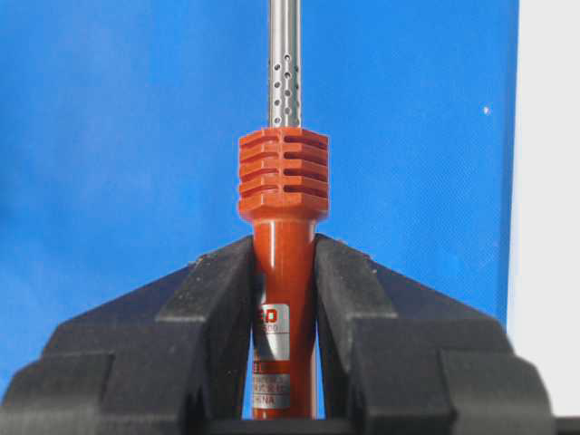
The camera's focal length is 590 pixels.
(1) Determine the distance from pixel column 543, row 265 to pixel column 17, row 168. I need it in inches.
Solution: 10.8 in
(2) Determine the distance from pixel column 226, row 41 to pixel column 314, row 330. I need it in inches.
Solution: 8.1 in
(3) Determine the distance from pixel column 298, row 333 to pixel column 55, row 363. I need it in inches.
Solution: 3.0 in
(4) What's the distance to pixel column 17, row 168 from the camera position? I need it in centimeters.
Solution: 31.9 cm
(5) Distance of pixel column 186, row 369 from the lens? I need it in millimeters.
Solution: 71 mm
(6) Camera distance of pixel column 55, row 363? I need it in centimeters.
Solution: 7.2 cm
